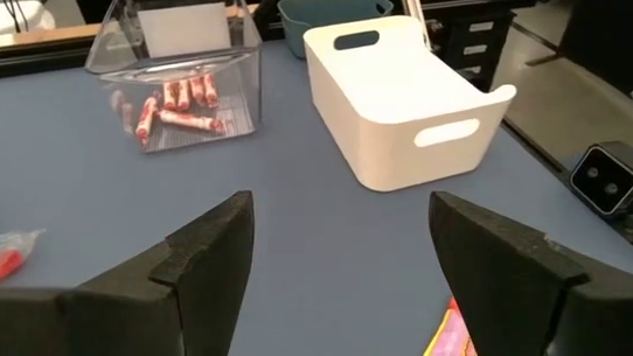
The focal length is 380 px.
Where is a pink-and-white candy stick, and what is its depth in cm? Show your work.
Pixel: (181, 118)
Endpoints: (159, 115), (223, 126)
Apparent size = sqrt((223 - 159)^2 + (126 - 115)^2) = 65 px
True size ≈ 6.3 cm
Distance from the camera = focal length * true size / apparent size = 380 * 6.3 / 65 = 36.8 cm
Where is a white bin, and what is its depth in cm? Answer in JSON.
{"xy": [412, 121], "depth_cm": 28.3}
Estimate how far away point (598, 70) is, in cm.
201.2
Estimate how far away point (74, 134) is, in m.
0.42
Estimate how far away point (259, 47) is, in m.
0.34
